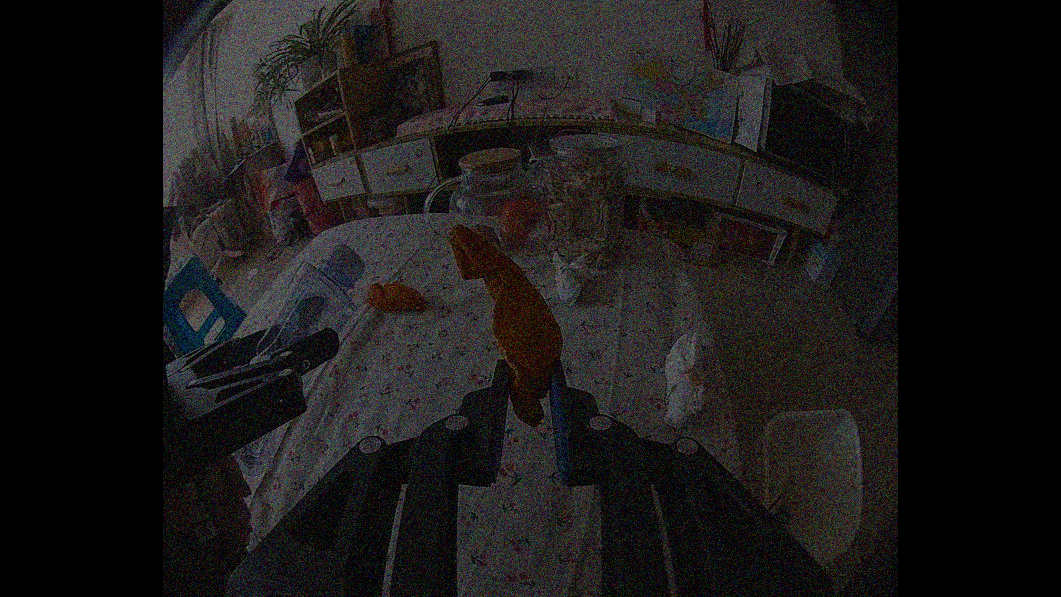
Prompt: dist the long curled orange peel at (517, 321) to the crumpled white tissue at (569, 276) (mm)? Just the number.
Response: 201

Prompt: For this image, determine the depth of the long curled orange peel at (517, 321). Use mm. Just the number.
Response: 109

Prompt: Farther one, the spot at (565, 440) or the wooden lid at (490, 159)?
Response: wooden lid at (490, 159)

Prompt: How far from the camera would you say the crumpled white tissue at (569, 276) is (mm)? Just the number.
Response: 302

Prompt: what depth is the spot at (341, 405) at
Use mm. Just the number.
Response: 226

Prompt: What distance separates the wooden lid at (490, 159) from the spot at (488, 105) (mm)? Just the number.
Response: 660

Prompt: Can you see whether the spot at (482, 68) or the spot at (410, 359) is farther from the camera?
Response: spot at (482, 68)

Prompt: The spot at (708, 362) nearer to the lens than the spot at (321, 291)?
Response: no

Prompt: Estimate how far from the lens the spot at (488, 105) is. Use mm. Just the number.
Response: 779

